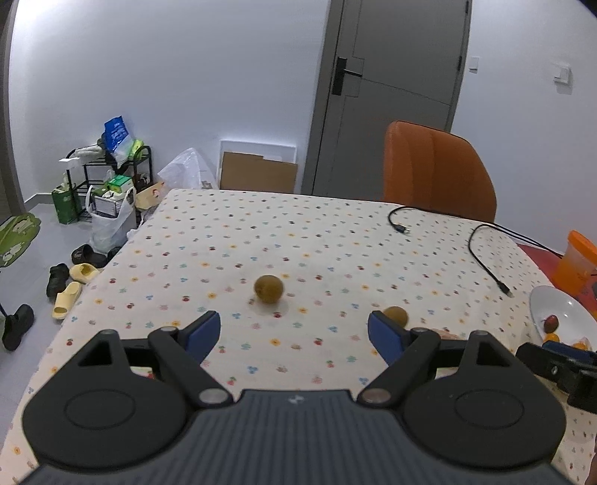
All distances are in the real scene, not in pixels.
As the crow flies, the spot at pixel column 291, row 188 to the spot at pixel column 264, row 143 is 1.0 feet.
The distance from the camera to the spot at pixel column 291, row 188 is 5.3 feet.
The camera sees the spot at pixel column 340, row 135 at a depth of 5.0 feet.
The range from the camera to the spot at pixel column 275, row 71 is 4.3 feet.
